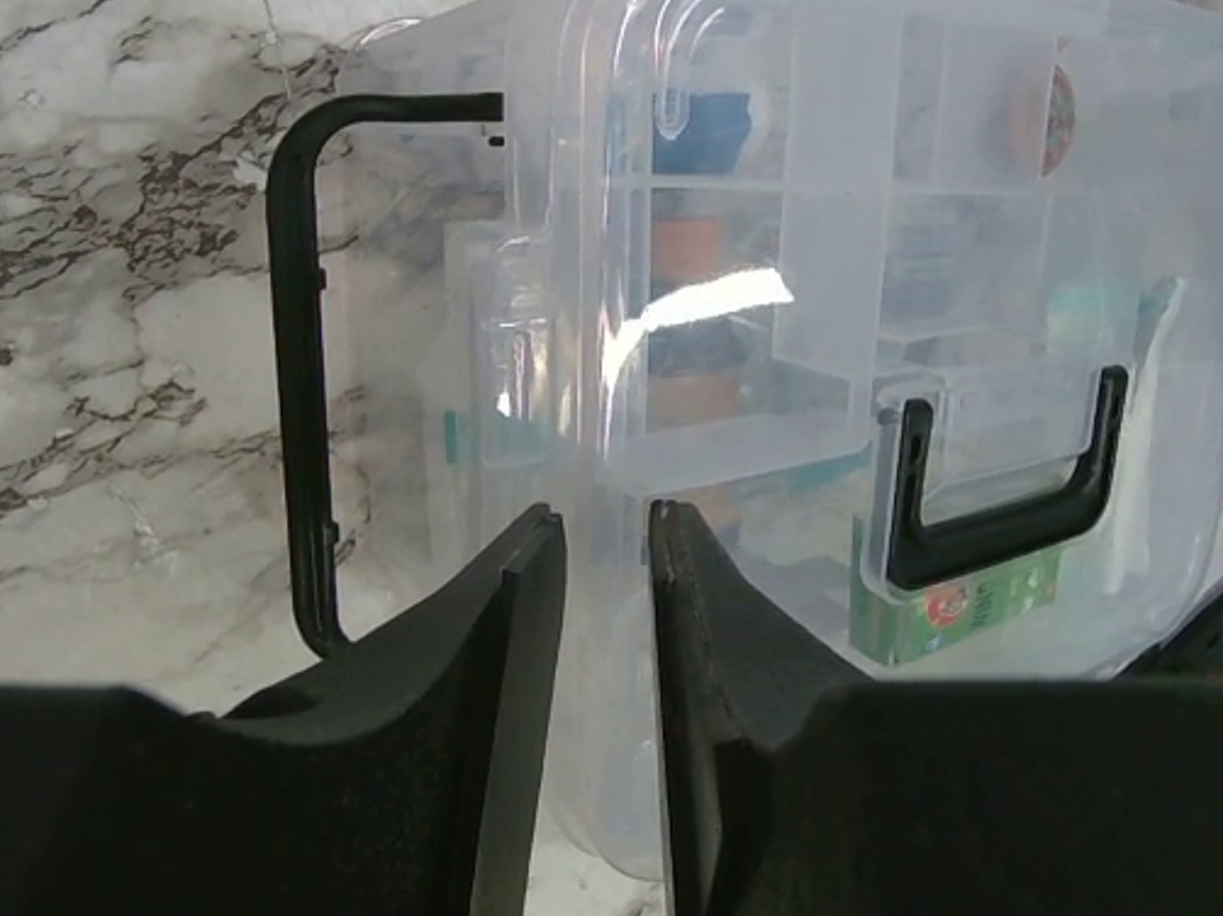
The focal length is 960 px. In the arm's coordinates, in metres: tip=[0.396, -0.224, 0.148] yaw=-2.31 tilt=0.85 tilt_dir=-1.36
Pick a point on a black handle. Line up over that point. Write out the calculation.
Black handle: at (963, 546)
Going straight down, the gripper lands at: (603, 521)
Gap right in the image ≈ 0.085 m
Gap up in the image ≈ -0.022 m
Image right, in the arm's axes = (cos(yaw), sin(yaw)) = (cos(-2.31), sin(-2.31)) = (-0.674, -0.739)
Image up, in the arm's axes = (-sin(yaw), cos(yaw)) = (0.739, -0.674)
Move = gap right · image right + gap up · image up = 0.085 · (-0.674, -0.739) + (-0.022) · (0.739, -0.674) = (-0.074, -0.048) m
New position = tip + move = (0.396, -0.224) + (-0.074, -0.048) = (0.322, -0.272) m
Distance to move = √((-0.074)² + (-0.048)²) = 0.088 m
Lined up before moving (within 0.02 m)? 0.088 ≥ 0.02, so no
